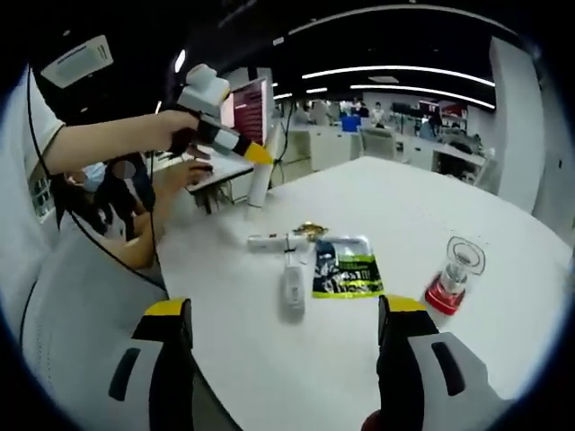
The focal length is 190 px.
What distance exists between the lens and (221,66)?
0.444 meters

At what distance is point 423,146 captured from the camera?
5.517 ft

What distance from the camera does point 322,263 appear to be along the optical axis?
33.8cm

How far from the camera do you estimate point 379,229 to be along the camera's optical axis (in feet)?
1.364

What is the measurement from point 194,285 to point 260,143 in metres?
0.433

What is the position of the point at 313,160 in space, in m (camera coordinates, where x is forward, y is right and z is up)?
(3.053, 0.484, 0.942)

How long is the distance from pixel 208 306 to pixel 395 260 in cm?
34.9

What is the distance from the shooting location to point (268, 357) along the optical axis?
0.640ft

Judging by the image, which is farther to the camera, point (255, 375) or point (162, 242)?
point (162, 242)

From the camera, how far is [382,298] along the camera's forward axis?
0.099 meters

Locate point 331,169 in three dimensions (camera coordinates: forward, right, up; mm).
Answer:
(867, 227, 226)

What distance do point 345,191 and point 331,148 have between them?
2270mm

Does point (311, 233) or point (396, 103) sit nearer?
point (311, 233)

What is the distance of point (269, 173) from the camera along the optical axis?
0.317m

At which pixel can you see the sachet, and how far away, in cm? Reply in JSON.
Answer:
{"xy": [346, 268], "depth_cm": 31.9}

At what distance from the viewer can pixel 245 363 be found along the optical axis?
18.8 cm

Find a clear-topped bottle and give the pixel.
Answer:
(454, 274)

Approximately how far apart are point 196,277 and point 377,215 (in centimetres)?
46.3

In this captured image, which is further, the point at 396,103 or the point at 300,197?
the point at 396,103
